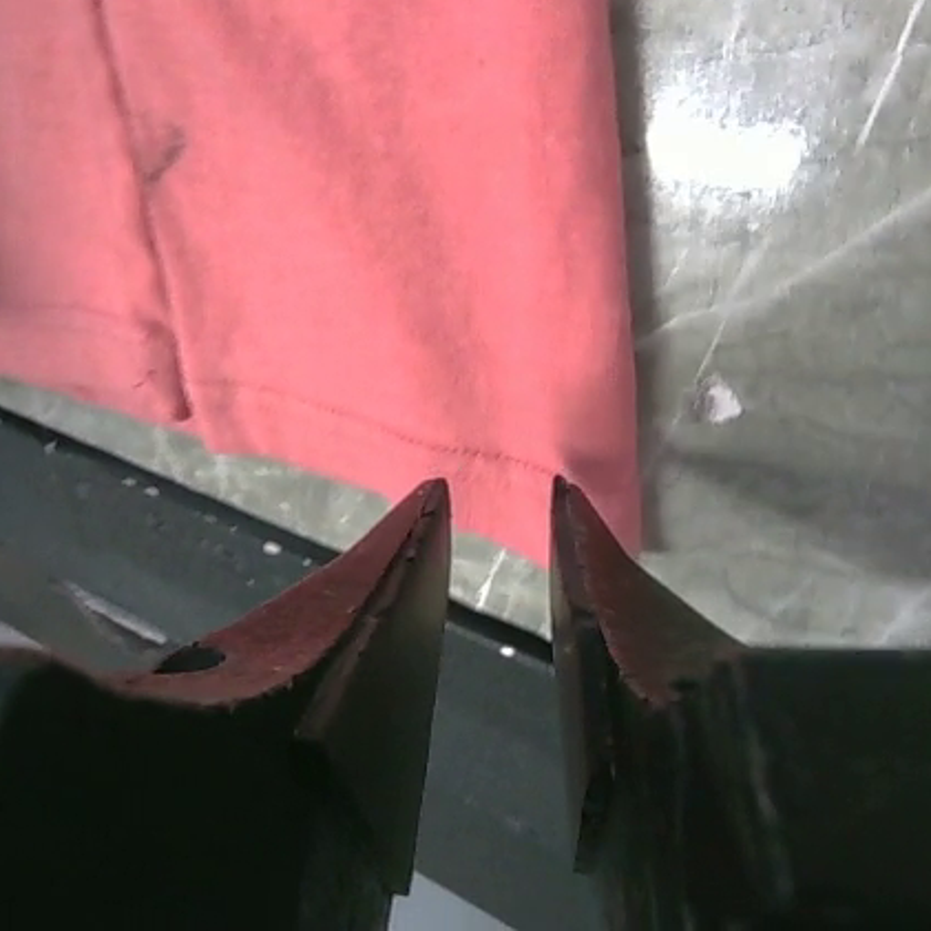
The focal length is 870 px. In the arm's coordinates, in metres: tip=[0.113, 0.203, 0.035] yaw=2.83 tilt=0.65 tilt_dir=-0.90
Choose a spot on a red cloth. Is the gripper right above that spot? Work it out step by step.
Red cloth: pixel (237, 151)
Going straight down, the gripper lands at: (560, 446)
Offset right in the image ≈ -0.080 m
Offset up in the image ≈ 0.045 m
Image right, in the arm's axes = (cos(yaw), sin(yaw)) = (cos(2.83), sin(2.83)) = (-0.952, 0.307)
Image up, in the arm's axes = (-sin(yaw), cos(yaw)) = (-0.307, -0.952)
Move = offset right * image right + offset up * image up = -0.080 * (-0.952, 0.307) + 0.045 * (-0.307, -0.952) = (0.062, -0.067) m
New position = tip + move = (0.113, 0.203) + (0.062, -0.067) = (0.175, 0.136) m
Length of the move = sqrt(0.062^2 + (-0.067)^2) = 0.091 m
Lined up (within 0.02 m)? 0.091 >= 0.02, so no
